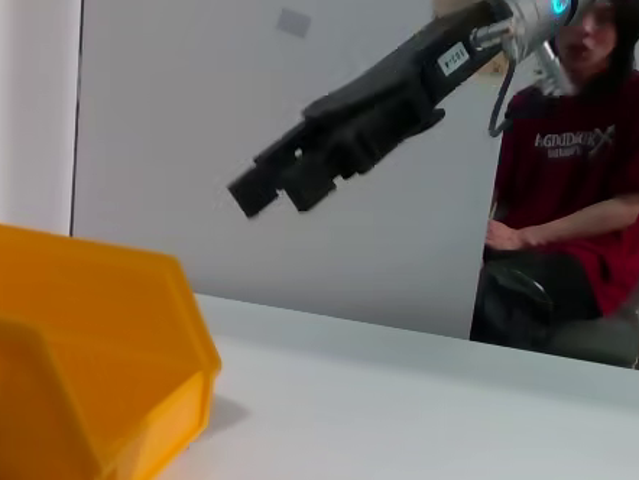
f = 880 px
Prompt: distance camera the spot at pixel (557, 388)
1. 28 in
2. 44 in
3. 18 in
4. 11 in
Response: 1.

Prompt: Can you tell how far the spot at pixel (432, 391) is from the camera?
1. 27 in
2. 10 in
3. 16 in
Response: 1.

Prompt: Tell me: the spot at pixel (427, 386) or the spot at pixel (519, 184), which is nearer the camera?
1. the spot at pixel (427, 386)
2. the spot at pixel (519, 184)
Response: 1.

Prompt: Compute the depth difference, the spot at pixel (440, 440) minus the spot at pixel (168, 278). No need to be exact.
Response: 4 in

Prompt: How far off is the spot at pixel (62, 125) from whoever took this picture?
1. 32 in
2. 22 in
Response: 1.

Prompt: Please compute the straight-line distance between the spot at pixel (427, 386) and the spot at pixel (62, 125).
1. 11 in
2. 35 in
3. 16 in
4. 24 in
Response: 3.

